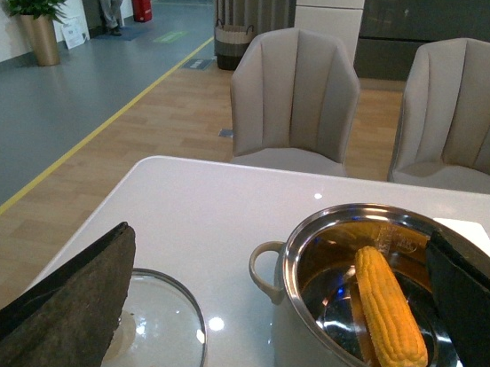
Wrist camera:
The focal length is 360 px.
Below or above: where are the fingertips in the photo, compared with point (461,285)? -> Above
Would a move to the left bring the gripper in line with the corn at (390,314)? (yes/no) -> No
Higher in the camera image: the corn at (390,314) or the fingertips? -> The fingertips
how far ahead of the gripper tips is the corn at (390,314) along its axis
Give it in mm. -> 168 mm
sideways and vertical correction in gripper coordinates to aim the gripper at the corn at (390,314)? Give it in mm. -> Right 145 mm, down 257 mm
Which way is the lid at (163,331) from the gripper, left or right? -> Left
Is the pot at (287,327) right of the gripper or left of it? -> Right
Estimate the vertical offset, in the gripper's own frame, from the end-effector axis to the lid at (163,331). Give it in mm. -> Down 351 mm
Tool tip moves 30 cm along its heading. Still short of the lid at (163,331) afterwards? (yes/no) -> No
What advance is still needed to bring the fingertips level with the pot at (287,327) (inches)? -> 5.9 in
